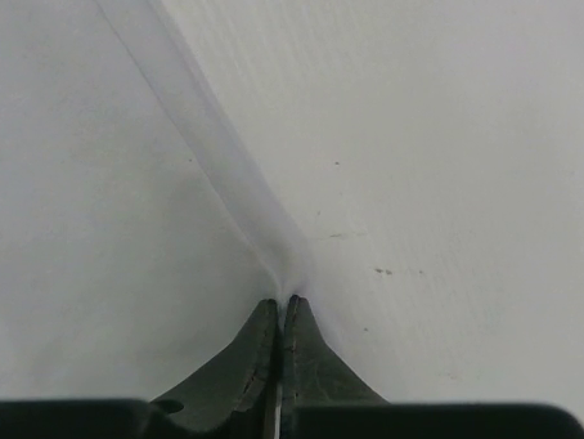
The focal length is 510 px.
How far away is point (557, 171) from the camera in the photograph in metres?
0.166

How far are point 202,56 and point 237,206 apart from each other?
1.64 inches

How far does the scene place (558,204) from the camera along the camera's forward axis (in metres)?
0.166

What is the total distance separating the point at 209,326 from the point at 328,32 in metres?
0.090

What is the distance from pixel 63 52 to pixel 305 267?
8.5 cm

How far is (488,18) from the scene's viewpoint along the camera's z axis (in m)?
0.157

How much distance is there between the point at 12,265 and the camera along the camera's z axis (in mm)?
131

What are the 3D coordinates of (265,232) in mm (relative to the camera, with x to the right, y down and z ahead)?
(-7, 4, 145)

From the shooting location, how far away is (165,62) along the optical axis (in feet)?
0.451

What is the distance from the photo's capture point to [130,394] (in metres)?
0.139

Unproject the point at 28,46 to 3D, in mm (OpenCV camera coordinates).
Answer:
(-66, -43, 130)

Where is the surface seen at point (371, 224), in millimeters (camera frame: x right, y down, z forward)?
(24, 2, 153)

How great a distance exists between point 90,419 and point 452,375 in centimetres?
14.9

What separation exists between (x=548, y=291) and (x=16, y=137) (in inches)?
6.57

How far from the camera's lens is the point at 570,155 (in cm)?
16.6

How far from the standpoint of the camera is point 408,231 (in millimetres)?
155

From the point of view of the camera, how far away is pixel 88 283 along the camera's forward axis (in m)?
0.136

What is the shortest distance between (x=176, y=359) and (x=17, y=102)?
7.9cm
